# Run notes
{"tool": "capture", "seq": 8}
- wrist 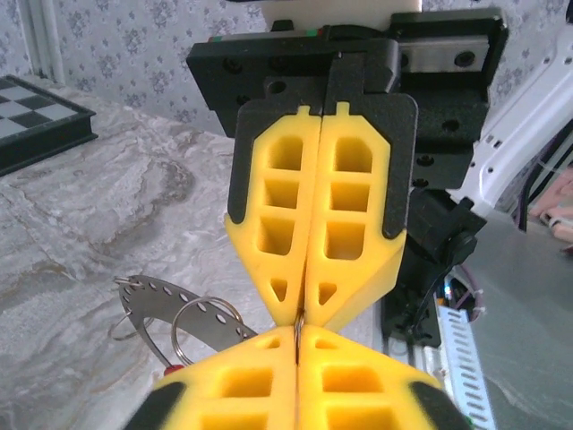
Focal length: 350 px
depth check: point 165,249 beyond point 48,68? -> no
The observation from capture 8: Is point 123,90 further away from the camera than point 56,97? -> yes
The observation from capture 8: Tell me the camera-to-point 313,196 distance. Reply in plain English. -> Looks like 9.7 cm.
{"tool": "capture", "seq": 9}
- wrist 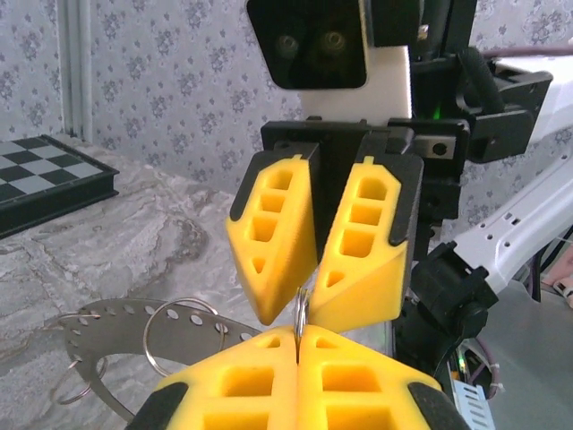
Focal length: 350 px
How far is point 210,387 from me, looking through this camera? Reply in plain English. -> I'd say 6.3 cm.
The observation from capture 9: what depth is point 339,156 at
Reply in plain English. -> Roughly 16.0 cm from the viewpoint.
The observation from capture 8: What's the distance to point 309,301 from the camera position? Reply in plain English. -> The depth is 9.3 cm.
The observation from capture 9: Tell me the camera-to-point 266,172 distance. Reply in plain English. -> Close to 14.4 cm.
